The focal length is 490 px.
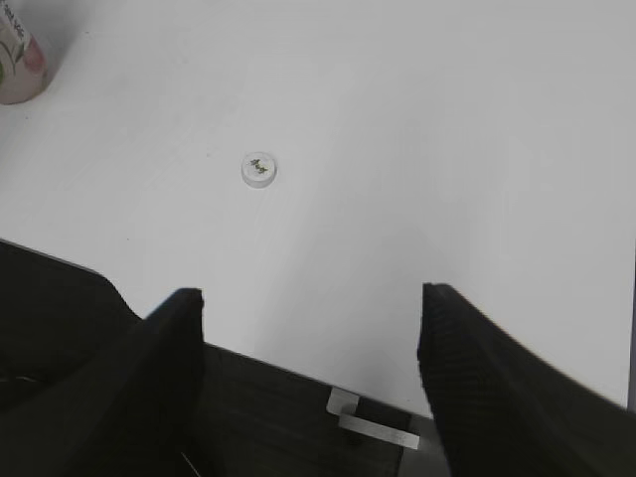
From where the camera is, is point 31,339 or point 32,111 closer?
point 32,111

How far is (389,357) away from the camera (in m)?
0.393

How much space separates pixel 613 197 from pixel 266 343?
1.165 feet

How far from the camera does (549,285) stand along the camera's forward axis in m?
0.431

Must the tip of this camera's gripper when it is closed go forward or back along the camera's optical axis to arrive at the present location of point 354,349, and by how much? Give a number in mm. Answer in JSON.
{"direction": "forward", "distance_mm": 271}

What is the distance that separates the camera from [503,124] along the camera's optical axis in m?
0.487

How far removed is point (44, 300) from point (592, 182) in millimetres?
1171

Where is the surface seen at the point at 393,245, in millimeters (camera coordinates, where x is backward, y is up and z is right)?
(-428, -22, 64)

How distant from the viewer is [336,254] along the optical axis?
1.374 ft

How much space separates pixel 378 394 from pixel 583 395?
0.326 m

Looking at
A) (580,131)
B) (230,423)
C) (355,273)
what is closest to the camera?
(355,273)

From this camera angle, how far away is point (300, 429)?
3.730 ft

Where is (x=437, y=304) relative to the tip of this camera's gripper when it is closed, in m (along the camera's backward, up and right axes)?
(0.015, 0.007, 0.027)

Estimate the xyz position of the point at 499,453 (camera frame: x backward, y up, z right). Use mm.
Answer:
(-77, -37, 28)

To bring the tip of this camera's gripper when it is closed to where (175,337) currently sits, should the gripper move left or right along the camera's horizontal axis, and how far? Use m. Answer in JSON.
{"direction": "left", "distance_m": 0.027}

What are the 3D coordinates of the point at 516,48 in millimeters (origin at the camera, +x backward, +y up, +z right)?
(-523, 183, 208)

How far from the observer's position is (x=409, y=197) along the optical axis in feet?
1.465

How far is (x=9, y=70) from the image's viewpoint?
40.0cm

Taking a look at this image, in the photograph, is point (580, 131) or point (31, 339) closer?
point (580, 131)

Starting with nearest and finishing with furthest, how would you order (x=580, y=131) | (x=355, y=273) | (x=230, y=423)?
(x=355, y=273), (x=580, y=131), (x=230, y=423)

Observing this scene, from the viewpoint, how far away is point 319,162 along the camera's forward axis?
44.9 cm

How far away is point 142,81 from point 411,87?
25.9 cm

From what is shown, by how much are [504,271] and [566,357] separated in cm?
8.4

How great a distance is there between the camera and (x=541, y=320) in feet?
1.373

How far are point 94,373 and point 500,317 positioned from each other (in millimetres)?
388

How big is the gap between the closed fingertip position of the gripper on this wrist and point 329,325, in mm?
282
